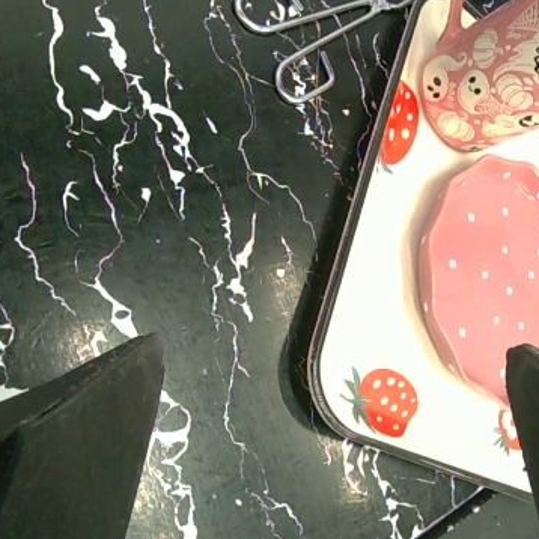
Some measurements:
Which horizontal direction in the frame should the gripper slide to get away from the pink dotted plate at <508, 280>?
[a] right
[b] left
b
From the wrist camera's view, toward which side should the loop-handled metal scissors be moved to get in line with the gripper?
[a] right
[b] left
b
in the photo, does the pink dotted plate at <508, 280> have to go down or up to get to the loop-handled metal scissors?
[a] down
[b] up
b
